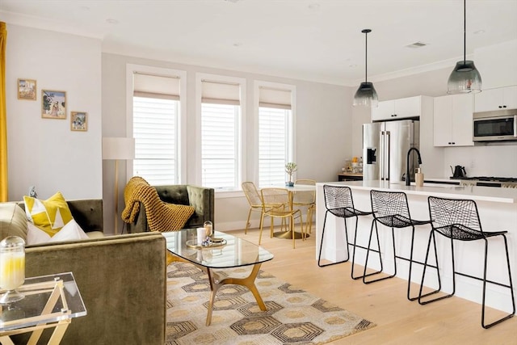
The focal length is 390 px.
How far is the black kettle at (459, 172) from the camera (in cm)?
610.2
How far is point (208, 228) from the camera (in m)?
3.520
